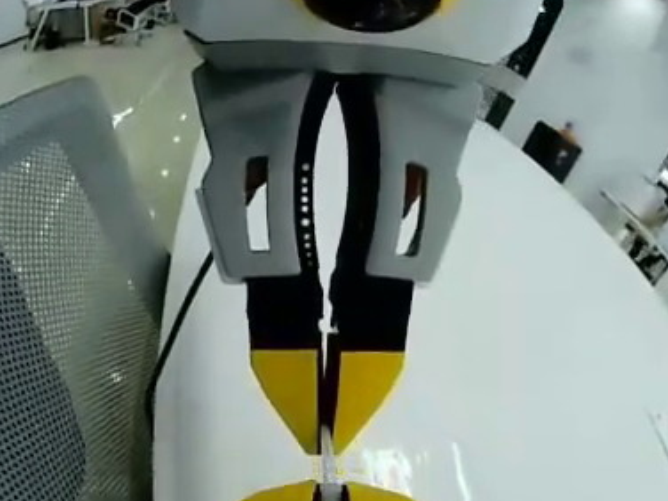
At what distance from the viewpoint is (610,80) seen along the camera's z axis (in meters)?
2.013

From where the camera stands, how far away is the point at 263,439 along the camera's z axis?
0.205 m

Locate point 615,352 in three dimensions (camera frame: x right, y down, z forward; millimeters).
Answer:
(439, 141, 449)

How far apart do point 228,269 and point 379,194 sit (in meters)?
0.053

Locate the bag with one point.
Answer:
(326, 469)

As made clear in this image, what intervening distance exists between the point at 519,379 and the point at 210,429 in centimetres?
28.9

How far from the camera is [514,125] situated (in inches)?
110.96

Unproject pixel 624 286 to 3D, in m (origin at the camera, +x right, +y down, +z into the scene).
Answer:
(0.697, 0.060, 0.707)

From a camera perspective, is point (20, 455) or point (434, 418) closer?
point (20, 455)

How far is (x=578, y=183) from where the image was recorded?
2.408 meters

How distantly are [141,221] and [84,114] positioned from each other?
109 mm

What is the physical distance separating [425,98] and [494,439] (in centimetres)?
27.1

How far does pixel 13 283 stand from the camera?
0.510 ft

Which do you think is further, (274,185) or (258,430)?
(258,430)

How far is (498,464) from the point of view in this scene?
239 millimetres

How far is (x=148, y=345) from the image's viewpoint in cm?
25.3

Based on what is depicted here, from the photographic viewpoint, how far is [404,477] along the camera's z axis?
21.2 centimetres

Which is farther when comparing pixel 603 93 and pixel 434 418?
pixel 603 93

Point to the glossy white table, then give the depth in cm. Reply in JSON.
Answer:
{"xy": [558, 432], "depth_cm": 28.5}
